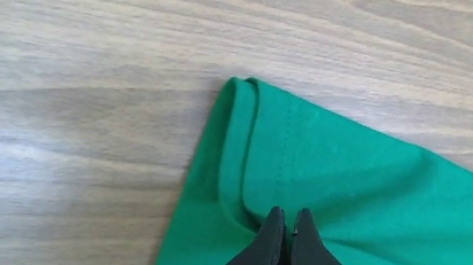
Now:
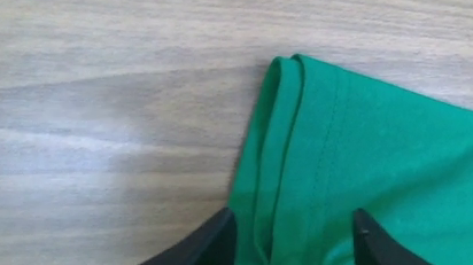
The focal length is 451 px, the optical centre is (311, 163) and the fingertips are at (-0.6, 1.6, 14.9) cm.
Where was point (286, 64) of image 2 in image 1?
[241, 84]
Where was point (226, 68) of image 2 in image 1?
[182, 90]
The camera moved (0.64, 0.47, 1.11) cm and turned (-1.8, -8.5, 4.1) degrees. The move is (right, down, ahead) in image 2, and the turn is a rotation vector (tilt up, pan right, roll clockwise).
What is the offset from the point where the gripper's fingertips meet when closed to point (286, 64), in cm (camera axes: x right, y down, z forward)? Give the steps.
In image 1: (241, 84)
Lens distortion: small
Corrected for the turn = (241, 84) rotated by (1.8, 8.5, -4.1) degrees = (302, 73)
Shift in x = 302 - 286 = 16 px
Pixels from centre = 302 - 311 = -9 px
Depth = (focal length × move right - pixels from centre × move ahead) / shift = (451 × 0.64 - (-9) × 1.11) / 16 = (288.64 - (-9.99)) / 16 = 298.63 / 16 = 18.7 cm
Right of the camera = (x - centre x) × depth / focal length = (286 - 311) × 18.7 / 451 = -1.0 cm
Down from the camera = (y - centre y) × depth / focal length = (64 - 163) × 18.7 / 451 = -4.1 cm
Offset = (right, down, depth) - fingertips = (-1.0, -4.1, 18.7) - (-0.6, 1.6, 14.9) = (-0.4, -5.7, 3.8) cm
Would the fingertips close on that exact spot? no
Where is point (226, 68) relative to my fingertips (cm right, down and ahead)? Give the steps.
In image 1: (182, 90)
Lens distortion: small
Corrected for the turn = (182, 90) rotated by (1.8, 8.5, -4.1) degrees = (246, 85)
Shift in x = 246 - 226 = 20 px
Pixels from centre = 246 - 311 = -65 px
Depth = (focal length × move right - pixels from centre × move ahead) / shift = (451 × 0.64 - (-65) × 1.11) / 20 = (288.64 - (-72.15)) / 20 = 360.79 / 20 = 18.0 cm
Right of the camera = (x - centre x) × depth / focal length = (226 - 311) × 18.0 / 451 = -3.4 cm
Down from the camera = (y - centre y) × depth / focal length = (68 - 163) × 18.0 / 451 = -3.8 cm
Offset = (right, down, depth) - fingertips = (-3.4, -3.8, 18.0) - (-0.6, 1.6, 14.9) = (-2.8, -5.4, 3.1) cm
Would the fingertips close on that exact spot? no
